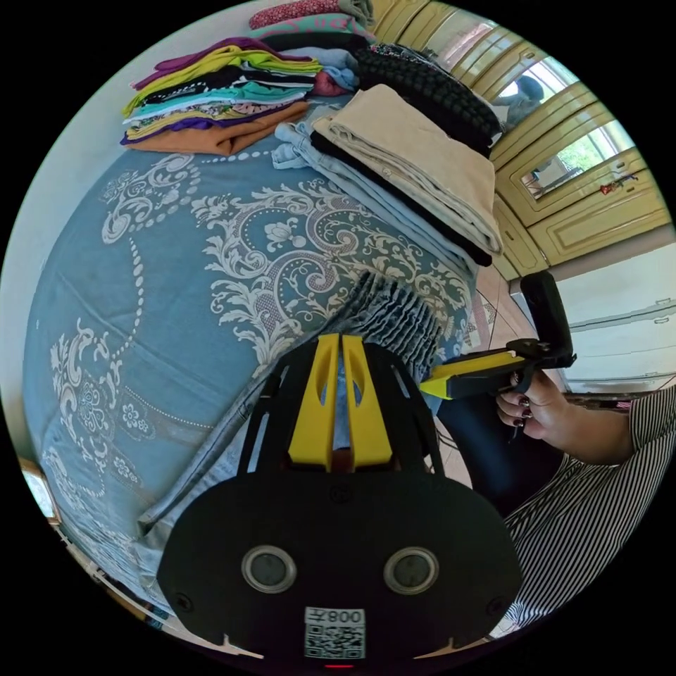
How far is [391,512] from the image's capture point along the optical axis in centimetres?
4.2

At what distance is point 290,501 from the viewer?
45mm
